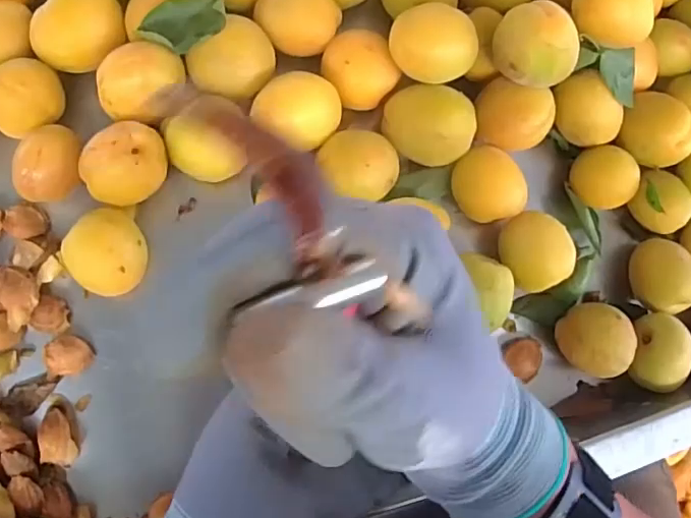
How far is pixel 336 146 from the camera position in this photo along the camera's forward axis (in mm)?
315

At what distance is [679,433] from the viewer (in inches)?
12.01

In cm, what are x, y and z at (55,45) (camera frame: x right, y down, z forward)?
(-14.8, -11.4, 28.4)

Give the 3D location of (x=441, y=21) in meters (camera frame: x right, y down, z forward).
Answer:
(0.045, -0.121, 0.299)

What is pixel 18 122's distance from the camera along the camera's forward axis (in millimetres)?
287

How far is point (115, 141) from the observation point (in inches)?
10.92

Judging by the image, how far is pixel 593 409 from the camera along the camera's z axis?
34.2 cm

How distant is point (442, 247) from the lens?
0.547ft

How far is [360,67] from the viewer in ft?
1.020

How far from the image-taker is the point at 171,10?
0.293m

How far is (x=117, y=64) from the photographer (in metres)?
0.287
